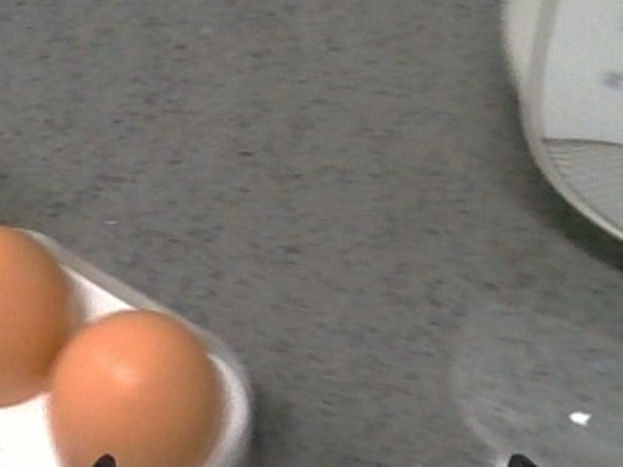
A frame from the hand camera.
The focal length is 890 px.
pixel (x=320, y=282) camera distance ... 276 mm
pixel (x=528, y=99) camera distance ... 245 mm
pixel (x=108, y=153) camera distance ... 313 mm
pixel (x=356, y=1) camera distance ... 356 mm
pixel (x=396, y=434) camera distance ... 245 mm
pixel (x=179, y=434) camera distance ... 197 mm
